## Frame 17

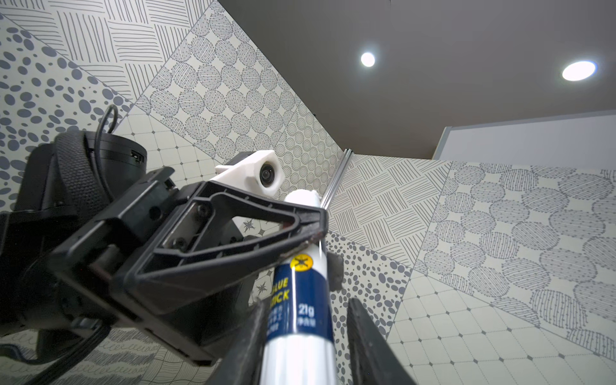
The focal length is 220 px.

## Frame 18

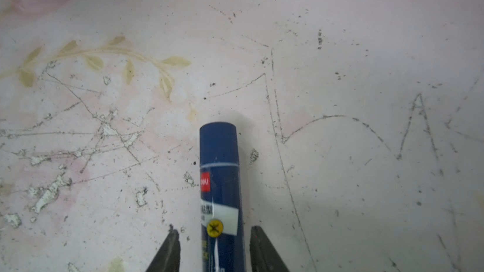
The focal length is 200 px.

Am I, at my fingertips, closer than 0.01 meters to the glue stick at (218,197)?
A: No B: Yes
A: No
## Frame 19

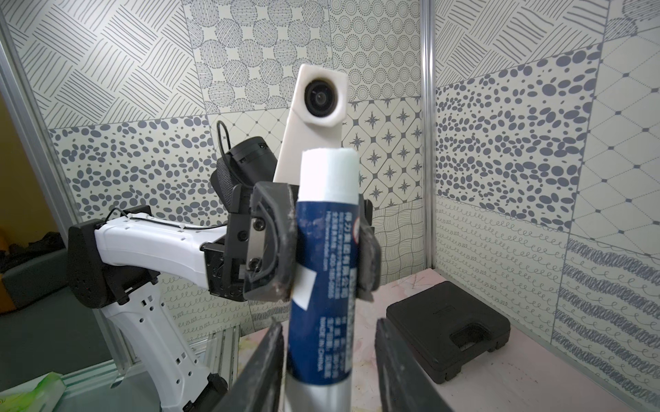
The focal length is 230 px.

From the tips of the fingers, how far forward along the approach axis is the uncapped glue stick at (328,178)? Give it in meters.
0.014 meters
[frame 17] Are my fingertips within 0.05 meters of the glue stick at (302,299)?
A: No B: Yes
B: Yes
